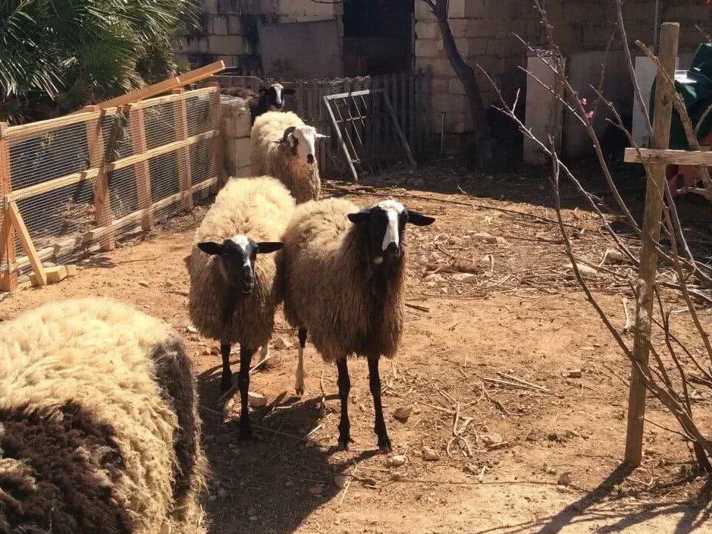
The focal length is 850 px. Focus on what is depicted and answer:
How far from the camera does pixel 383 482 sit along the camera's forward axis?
5.60m

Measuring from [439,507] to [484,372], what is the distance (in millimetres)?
2068

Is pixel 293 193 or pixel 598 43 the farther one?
pixel 598 43

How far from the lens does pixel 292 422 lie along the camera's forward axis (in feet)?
21.2

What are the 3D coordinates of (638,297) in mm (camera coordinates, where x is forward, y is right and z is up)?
(5042, 1685, -183)

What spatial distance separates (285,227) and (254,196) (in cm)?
53

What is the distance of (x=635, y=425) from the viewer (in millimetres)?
5354

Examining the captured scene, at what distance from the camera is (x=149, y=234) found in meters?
11.3

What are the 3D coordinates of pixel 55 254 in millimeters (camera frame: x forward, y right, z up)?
(9611, -3389, 141)

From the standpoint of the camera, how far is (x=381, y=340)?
6.10m

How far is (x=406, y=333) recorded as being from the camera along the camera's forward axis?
790cm

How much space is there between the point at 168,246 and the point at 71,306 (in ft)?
21.6

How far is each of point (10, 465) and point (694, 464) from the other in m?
4.11

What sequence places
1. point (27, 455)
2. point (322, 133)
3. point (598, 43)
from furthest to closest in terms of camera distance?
point (598, 43), point (322, 133), point (27, 455)

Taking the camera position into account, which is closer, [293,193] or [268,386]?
[268,386]

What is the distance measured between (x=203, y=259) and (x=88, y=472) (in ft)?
11.2

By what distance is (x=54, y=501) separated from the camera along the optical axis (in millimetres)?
3112

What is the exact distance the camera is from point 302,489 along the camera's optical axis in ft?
18.3

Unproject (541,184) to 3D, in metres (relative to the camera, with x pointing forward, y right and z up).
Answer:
(14.46, 3.16, 1.40)

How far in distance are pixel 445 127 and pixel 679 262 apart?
12.4 m

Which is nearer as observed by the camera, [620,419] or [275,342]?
[620,419]

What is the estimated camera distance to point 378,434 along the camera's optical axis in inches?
237

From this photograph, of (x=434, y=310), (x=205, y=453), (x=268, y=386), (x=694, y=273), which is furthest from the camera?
(x=434, y=310)
